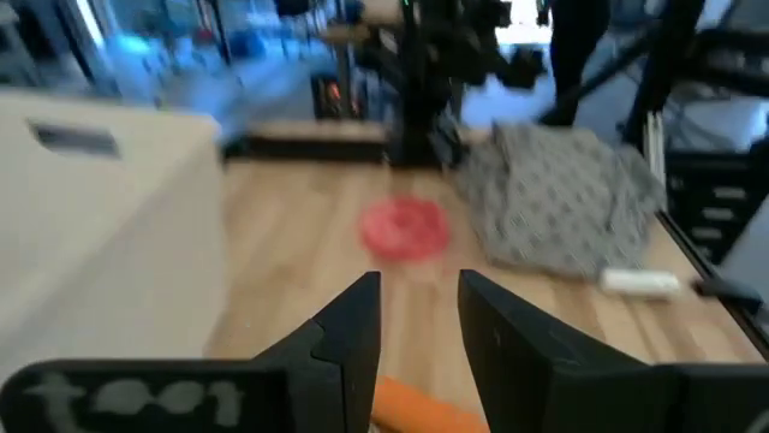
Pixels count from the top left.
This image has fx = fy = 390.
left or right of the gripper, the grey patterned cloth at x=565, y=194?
right
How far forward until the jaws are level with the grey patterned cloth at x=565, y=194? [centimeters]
roughly 37.6 cm
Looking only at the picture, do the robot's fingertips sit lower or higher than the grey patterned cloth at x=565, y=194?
lower
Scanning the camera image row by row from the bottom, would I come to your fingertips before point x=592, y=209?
yes
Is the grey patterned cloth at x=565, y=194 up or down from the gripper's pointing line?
down
